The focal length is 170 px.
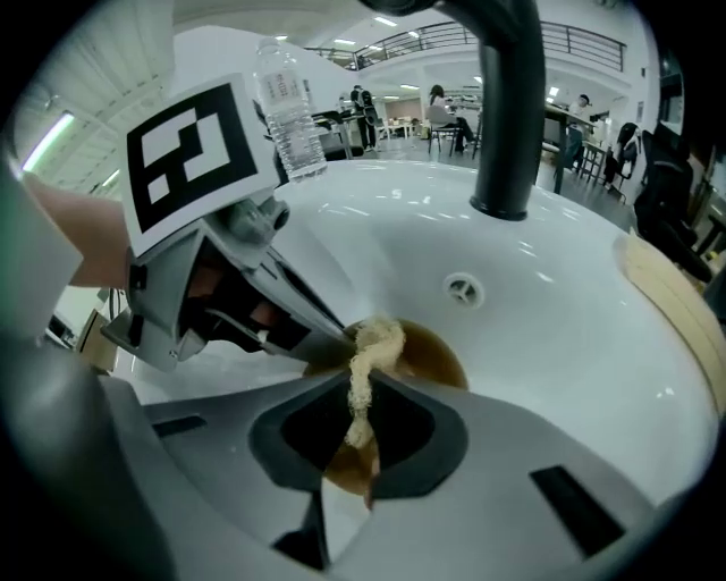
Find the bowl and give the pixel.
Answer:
[441, 358]

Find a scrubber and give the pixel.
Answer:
(374, 339)

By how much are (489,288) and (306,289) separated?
5.21 inches

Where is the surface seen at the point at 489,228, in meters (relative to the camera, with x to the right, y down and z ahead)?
(0.080, -0.037, 0.093)

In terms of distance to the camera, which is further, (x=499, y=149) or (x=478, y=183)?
(x=478, y=183)

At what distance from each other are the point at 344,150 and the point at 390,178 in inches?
33.59

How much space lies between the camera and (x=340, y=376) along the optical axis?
3.60 inches

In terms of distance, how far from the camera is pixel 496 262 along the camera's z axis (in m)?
0.085

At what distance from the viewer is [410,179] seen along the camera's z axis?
148 mm

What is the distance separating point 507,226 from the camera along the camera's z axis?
8.8 centimetres

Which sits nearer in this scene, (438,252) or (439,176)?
(438,252)

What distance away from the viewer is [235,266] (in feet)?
0.203

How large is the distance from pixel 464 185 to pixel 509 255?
8.1cm

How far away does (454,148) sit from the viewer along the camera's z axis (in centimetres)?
233.5

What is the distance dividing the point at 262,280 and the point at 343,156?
0.981 m

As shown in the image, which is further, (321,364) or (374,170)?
(374,170)

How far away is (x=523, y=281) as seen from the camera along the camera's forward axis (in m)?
0.075

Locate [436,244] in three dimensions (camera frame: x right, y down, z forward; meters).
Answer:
(0.048, -0.027, 0.108)

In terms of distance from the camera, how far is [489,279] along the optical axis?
0.087 m
